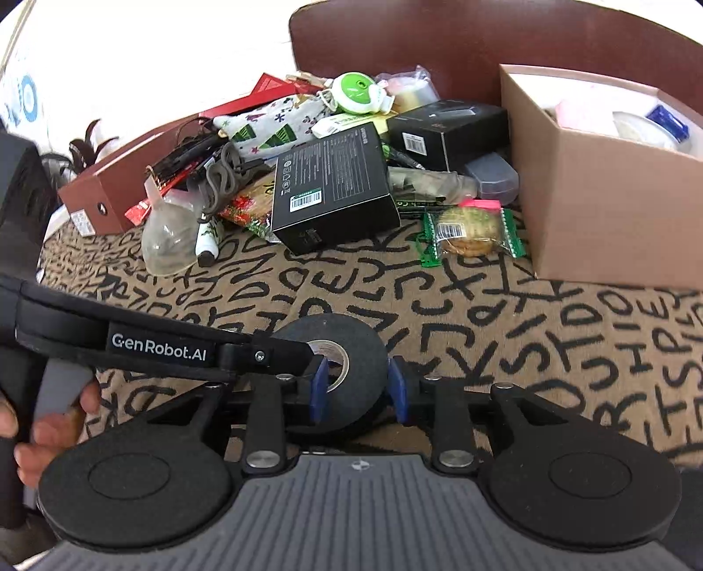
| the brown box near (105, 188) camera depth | 0.362m. |
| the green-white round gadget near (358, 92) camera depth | 0.360m. |
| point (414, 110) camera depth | 0.347m. |
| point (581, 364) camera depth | 0.162m. |
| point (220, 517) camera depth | 0.040m. |
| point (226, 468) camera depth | 0.051m. |
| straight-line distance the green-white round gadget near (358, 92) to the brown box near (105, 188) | 0.386m. |
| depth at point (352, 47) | 0.401m. |
